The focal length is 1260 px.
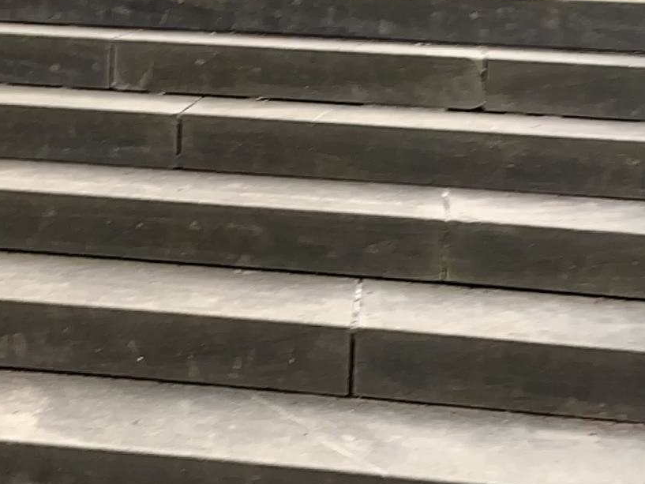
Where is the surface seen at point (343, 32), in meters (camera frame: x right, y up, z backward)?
(0.06, 0.59, -3.51)

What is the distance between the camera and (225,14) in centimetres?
362

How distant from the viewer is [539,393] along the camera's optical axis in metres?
2.39

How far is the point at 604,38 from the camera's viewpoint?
344 cm

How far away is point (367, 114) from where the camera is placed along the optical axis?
10.7 feet

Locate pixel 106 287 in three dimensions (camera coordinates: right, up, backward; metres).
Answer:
(-0.46, -0.10, -2.67)

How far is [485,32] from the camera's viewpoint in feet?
11.4

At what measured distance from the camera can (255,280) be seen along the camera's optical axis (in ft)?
8.81

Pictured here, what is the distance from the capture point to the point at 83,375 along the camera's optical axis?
243cm

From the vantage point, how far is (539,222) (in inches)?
112

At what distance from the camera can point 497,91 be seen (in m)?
3.32

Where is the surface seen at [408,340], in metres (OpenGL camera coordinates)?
(0.17, -0.19, -2.49)
